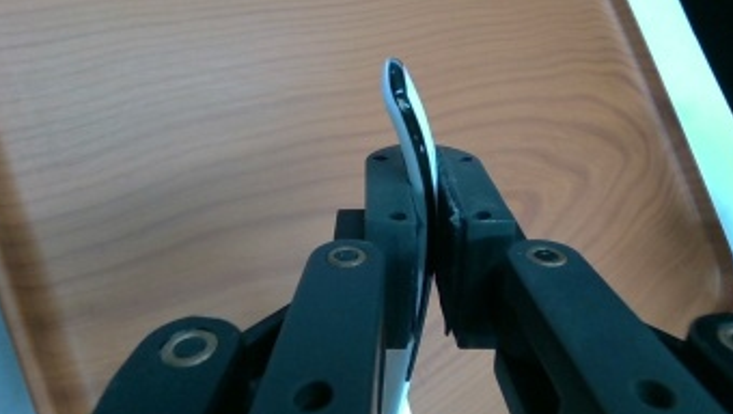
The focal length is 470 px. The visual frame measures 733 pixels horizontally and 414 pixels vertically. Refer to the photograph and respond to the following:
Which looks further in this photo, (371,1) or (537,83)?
(537,83)

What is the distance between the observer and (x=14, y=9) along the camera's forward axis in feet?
0.40

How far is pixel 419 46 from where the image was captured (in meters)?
0.20

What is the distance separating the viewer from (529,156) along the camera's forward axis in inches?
9.06

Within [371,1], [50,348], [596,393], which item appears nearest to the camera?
[596,393]

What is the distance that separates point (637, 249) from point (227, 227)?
0.783ft

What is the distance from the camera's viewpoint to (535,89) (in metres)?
0.25

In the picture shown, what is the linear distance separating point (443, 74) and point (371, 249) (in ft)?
0.49

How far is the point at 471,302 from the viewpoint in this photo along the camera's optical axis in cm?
8.5

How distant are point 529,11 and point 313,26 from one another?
5.89 inches

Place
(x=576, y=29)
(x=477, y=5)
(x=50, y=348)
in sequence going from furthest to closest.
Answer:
(x=576, y=29), (x=477, y=5), (x=50, y=348)

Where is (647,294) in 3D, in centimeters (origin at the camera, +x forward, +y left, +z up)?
(26.5, -16.3, -5.1)

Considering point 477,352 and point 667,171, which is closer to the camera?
point 477,352

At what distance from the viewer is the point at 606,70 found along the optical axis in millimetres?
298

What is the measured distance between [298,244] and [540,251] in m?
0.09

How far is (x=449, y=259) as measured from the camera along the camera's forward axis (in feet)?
0.28

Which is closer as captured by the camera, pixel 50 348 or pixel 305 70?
pixel 50 348

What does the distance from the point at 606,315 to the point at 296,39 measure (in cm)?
14.3

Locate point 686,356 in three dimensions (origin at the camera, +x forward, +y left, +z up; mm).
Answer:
(60, -42, -20)

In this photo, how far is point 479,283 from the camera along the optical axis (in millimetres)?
84

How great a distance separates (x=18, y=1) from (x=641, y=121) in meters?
0.34

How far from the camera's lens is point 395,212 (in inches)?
3.48

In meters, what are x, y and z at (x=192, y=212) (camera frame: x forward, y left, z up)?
(0.137, 0.050, -0.001)
